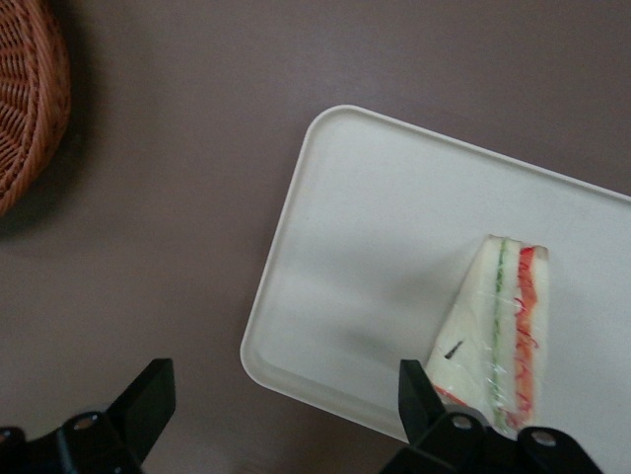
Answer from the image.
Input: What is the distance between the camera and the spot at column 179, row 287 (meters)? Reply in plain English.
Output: Approximately 0.372 m.
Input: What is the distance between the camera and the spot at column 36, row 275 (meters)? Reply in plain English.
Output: Approximately 0.395 m.
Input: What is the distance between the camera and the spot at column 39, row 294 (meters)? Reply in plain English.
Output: Approximately 0.399 m.
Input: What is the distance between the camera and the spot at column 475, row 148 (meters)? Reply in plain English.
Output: Approximately 0.300 m.
